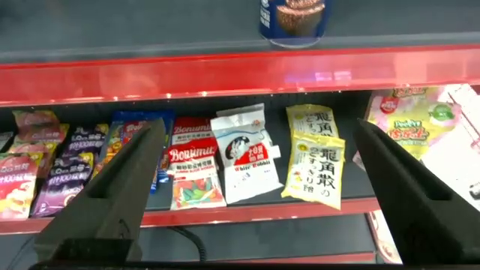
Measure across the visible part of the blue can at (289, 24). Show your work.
Actual span: about 6.2 cm
Edges: (259, 24), (326, 24)
Span in pixels = 326 - 259 = 67 px
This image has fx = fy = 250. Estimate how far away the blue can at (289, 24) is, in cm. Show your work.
Depth = focal length * actual span / span in pixels = 250 * 6.2 / 67 = 23.1 cm
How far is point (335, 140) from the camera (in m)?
0.651
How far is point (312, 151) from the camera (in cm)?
62.8
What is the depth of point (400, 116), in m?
0.513
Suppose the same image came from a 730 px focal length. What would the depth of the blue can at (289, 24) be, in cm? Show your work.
Depth = focal length * actual span / span in pixels = 730 * 6.2 / 67 = 67.6 cm
